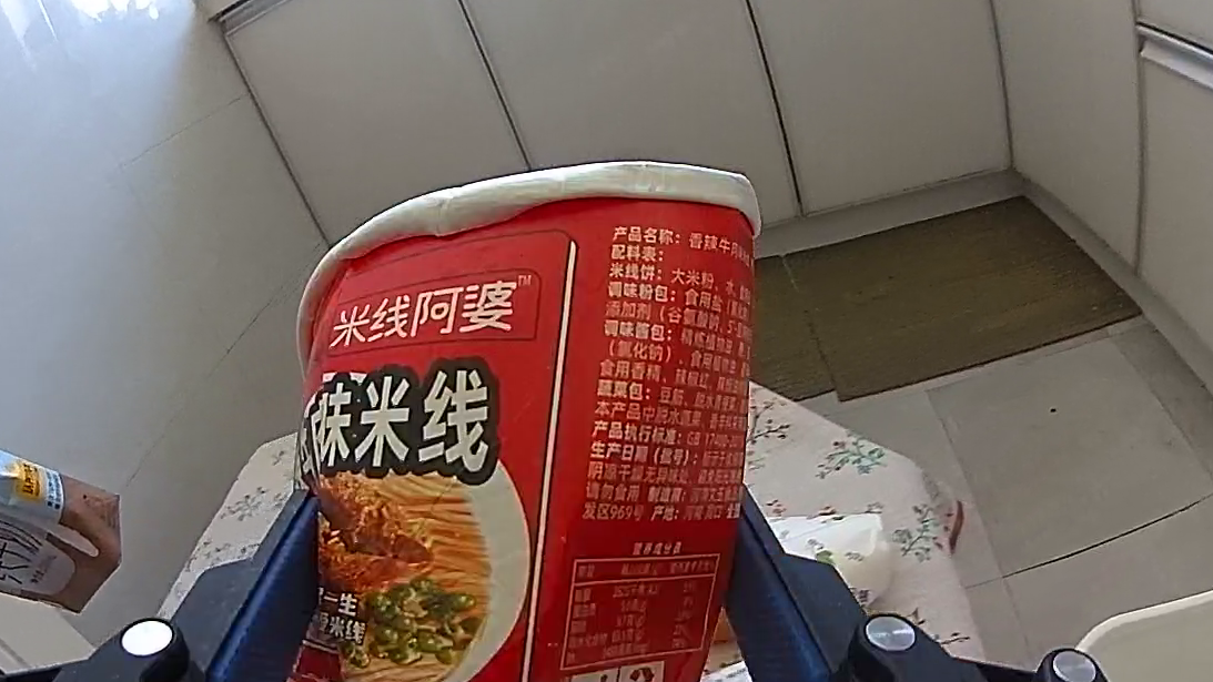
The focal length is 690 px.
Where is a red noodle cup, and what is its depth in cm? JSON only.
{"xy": [523, 354], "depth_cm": 9.0}
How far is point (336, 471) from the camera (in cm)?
9.7
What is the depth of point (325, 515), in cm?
9.8
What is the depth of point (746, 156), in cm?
100.1
